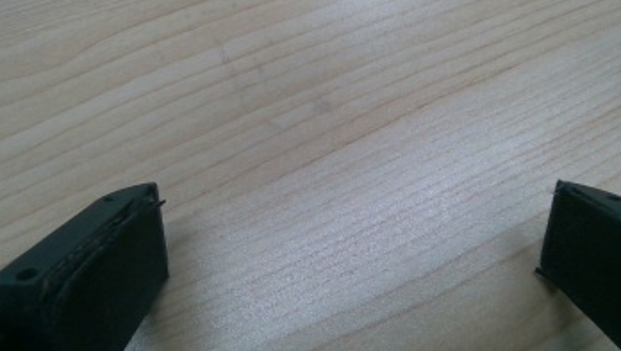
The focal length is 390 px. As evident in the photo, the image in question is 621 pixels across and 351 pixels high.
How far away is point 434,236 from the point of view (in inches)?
3.95

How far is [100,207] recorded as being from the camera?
7.3 centimetres

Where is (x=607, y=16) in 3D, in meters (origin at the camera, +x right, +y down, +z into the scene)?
(0.104, -0.055, 0.133)

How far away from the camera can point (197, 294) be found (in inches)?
3.75

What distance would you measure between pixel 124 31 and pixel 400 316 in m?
0.127

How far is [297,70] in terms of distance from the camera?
0.410 ft

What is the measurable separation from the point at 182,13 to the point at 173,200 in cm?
7.2

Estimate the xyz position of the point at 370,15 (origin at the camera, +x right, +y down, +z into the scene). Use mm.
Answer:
(21, -56, 135)

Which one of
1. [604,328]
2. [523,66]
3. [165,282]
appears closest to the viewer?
[604,328]

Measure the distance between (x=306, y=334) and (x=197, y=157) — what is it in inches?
2.24

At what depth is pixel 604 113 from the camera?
11.6cm

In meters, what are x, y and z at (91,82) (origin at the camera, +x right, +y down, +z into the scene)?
(-0.070, -0.030, 0.124)

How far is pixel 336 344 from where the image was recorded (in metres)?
0.090

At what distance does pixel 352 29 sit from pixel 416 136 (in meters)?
0.046

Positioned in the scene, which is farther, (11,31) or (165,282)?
(11,31)

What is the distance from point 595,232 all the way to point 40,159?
0.139 meters

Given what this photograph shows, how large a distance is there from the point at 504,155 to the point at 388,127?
34 mm

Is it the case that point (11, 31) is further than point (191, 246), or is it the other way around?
point (11, 31)

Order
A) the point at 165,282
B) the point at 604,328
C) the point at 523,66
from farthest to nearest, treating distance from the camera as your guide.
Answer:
the point at 523,66 > the point at 165,282 > the point at 604,328

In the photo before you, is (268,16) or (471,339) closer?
(471,339)

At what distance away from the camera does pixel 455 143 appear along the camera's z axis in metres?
0.112

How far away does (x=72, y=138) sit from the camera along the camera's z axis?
0.115 meters

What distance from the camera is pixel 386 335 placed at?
9.0 cm
